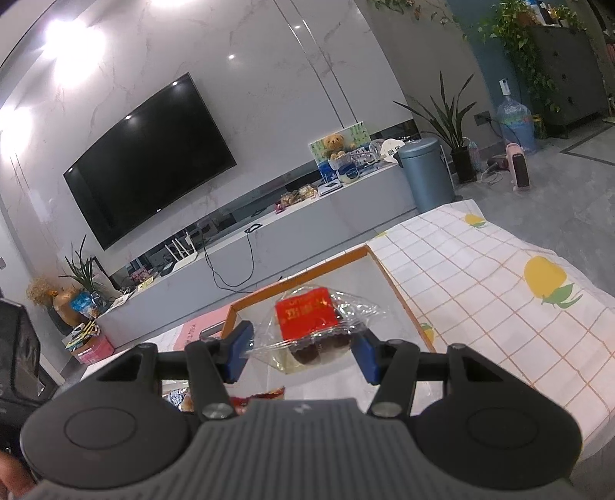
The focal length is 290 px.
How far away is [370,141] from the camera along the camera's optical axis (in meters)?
1.664

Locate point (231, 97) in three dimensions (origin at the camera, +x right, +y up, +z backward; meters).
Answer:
(-0.438, 0.975, -1.513)

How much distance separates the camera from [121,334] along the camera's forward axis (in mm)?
1807

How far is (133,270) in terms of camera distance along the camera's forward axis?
1.916m

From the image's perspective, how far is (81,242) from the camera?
69.65 inches

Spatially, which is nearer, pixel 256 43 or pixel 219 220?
pixel 256 43

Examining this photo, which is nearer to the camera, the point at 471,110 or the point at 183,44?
the point at 183,44

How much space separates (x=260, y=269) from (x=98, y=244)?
52.08 inches

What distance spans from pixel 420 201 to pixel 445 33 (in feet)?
4.337

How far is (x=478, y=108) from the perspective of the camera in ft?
5.246

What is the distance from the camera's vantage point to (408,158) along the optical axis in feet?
4.418

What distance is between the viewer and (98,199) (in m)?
1.580

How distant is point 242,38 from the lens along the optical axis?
1360 millimetres

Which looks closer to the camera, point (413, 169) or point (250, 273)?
point (413, 169)

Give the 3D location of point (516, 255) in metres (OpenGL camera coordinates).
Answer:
(0.321, 0.004, -0.348)

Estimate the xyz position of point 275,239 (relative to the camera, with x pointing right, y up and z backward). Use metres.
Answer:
(-0.159, 0.108, -1.630)

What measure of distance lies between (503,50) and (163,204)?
9.042 feet

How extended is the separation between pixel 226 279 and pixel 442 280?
4.798 ft

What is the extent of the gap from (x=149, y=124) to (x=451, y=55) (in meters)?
2.072

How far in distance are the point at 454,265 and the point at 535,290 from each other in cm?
15.1

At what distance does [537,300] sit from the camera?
267 mm
